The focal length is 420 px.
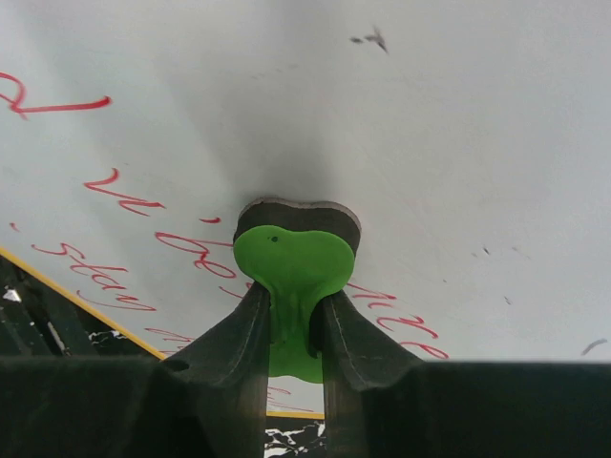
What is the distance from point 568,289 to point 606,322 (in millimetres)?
27

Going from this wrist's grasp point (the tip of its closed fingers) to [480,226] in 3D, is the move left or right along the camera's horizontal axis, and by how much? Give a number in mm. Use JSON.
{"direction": "right", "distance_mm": 62}

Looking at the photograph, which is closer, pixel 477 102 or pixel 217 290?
pixel 477 102

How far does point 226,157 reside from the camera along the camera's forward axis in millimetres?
125

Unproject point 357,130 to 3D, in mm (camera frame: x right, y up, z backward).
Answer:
(14, 26, -110)

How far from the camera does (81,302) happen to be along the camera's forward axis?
0.760 feet

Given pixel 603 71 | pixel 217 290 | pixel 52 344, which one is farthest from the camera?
pixel 52 344

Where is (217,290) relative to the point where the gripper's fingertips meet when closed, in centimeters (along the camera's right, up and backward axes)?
(-3.1, -0.9, -3.7)

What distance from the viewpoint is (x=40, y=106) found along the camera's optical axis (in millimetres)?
129

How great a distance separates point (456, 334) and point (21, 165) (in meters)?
0.183

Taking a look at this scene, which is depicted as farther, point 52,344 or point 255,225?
point 52,344

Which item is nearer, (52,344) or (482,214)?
(482,214)

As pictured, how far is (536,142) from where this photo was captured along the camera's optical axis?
104 mm

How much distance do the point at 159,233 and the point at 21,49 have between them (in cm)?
7.5

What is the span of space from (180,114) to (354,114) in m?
0.050

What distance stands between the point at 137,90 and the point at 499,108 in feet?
0.314

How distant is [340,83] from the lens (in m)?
0.102

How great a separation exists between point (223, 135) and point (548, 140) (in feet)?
0.282

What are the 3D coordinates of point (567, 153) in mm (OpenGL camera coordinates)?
(66, 19, -105)

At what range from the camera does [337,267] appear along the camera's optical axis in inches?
4.64

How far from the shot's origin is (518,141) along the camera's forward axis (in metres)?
0.105

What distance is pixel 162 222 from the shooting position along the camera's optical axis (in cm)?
15.8

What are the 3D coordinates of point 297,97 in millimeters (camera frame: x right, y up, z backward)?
(-2, 34, -106)

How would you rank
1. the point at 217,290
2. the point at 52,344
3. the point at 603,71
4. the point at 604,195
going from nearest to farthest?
the point at 603,71 → the point at 604,195 → the point at 217,290 → the point at 52,344

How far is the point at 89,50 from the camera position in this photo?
110mm

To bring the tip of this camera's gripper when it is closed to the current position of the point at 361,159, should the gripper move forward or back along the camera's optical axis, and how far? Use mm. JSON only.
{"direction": "back", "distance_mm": 33}

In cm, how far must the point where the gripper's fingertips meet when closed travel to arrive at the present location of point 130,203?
6.4
